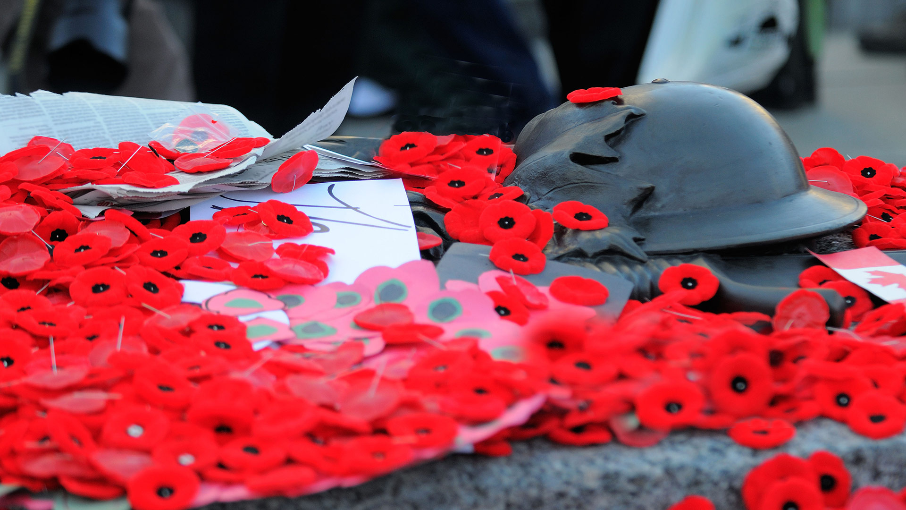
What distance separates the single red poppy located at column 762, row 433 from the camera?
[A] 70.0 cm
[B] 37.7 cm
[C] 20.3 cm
A
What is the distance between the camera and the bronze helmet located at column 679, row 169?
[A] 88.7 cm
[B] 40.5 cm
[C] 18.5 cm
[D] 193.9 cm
A
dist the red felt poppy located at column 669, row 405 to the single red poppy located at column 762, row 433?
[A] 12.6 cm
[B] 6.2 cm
B
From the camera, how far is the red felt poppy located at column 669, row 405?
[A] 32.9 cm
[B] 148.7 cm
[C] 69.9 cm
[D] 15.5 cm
C
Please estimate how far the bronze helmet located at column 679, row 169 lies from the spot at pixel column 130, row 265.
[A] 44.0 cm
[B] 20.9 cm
A
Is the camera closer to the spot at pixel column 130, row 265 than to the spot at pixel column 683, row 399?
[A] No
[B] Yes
A
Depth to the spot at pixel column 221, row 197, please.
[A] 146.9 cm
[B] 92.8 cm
B
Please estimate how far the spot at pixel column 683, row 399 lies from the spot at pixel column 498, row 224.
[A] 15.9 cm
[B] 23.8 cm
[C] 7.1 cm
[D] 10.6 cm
B
